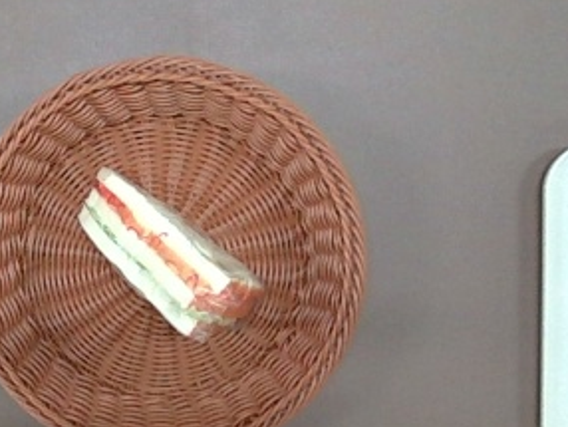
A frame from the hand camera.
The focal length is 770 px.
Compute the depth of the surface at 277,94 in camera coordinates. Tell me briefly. Along the camera's viewing axis, the surface at 277,94 is 0.55 metres out.
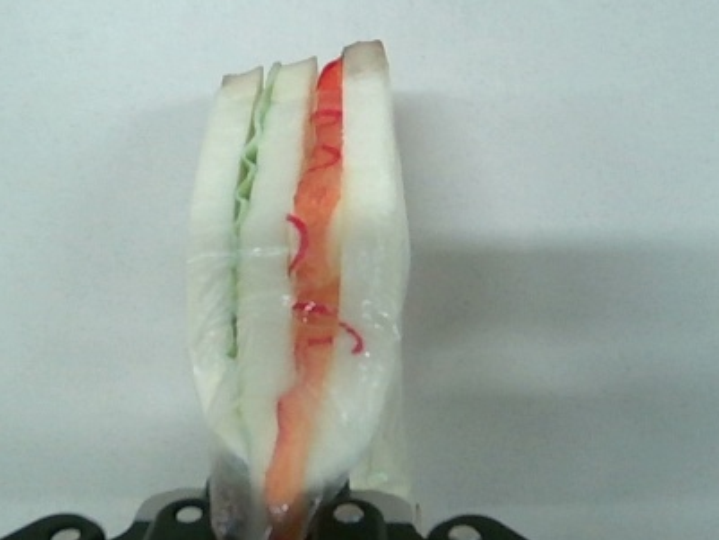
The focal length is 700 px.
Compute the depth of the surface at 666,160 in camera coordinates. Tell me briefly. Along the camera's viewing axis, the surface at 666,160 is 0.24 metres out.
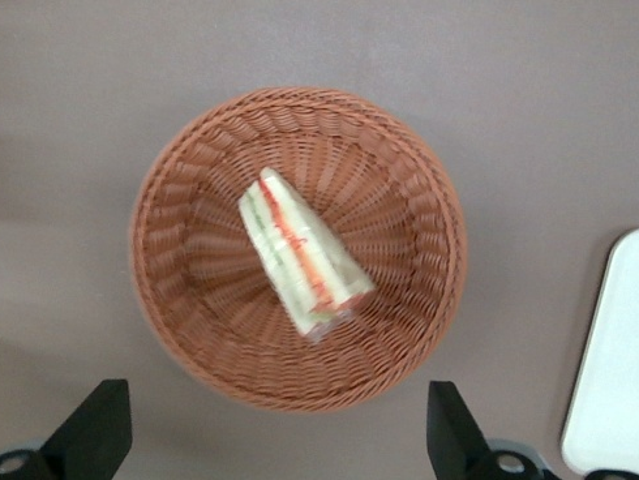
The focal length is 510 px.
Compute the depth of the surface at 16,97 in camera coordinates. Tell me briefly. Along the camera's viewing axis, the surface at 16,97 is 0.47 metres out.
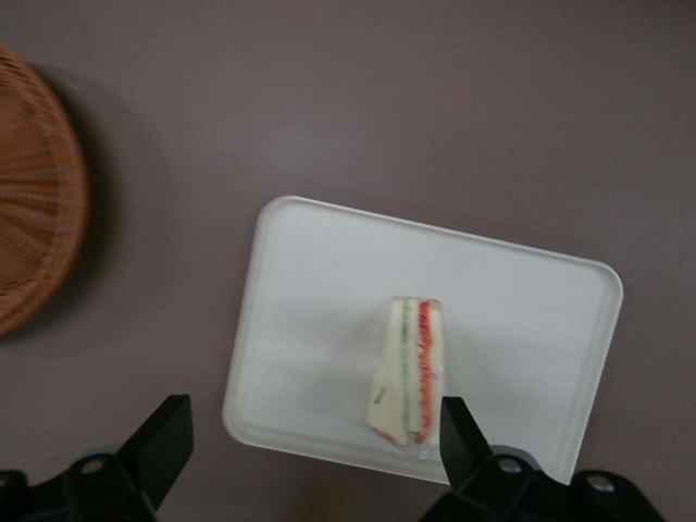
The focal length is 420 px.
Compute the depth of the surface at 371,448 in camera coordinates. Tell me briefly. Along the camera's viewing axis, the surface at 371,448 is 0.45 metres out.
